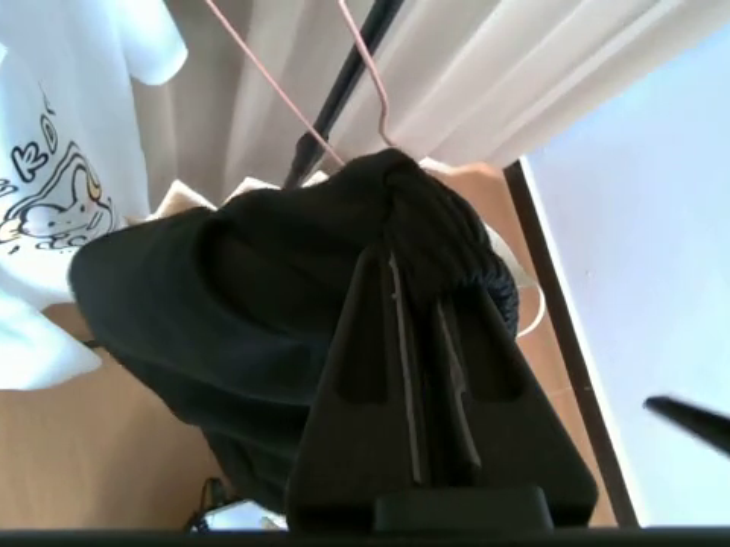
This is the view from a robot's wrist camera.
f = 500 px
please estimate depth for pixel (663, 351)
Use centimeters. 131.5cm, roughly.
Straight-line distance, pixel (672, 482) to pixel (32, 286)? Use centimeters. ~159.6cm
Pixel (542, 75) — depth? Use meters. It's about 1.104m away.
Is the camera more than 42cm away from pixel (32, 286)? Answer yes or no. Yes.
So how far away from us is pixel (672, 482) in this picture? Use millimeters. Maybe 1370mm.
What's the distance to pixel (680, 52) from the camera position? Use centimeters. Pixel (680, 52) sits about 110.9cm away.
